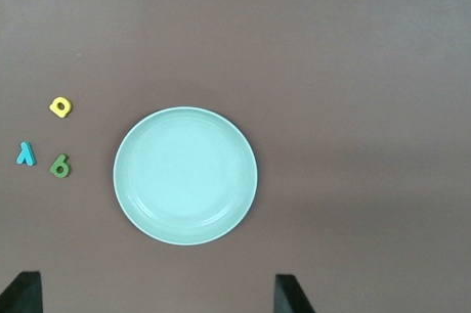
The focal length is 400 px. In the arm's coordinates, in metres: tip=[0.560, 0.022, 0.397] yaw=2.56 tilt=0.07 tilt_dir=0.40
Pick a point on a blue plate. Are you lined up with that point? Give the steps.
Blue plate: at (186, 172)
Spot straight below the gripper: (187, 133)
Offset right in the image: about -0.002 m
Offset up in the image: about -0.057 m
Image right, in the arm's axes = (cos(yaw), sin(yaw)) = (cos(2.56), sin(2.56)) = (-0.836, 0.549)
Image up, in the arm's axes = (-sin(yaw), cos(yaw)) = (-0.549, -0.836)
Move = offset right * image right + offset up * image up = -0.002 * (-0.836, 0.549) + (-0.057) * (-0.549, -0.836) = (0.033, 0.047) m
Goal = tip + move = (0.560, 0.022) + (0.033, 0.047) = (0.593, 0.069) m
Distance to move = sqrt(0.033^2 + 0.047^2) = 0.057 m
Lined up (within 0.02 m)? 0.057 >= 0.02, so no
